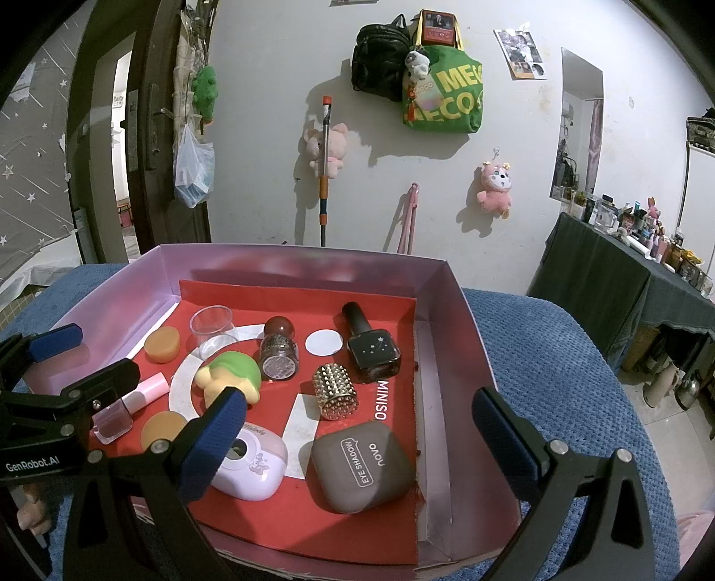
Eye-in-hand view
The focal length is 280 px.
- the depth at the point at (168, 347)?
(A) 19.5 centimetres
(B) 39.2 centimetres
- A
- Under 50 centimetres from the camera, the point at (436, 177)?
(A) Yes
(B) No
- B
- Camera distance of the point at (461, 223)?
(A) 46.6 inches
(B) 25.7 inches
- A
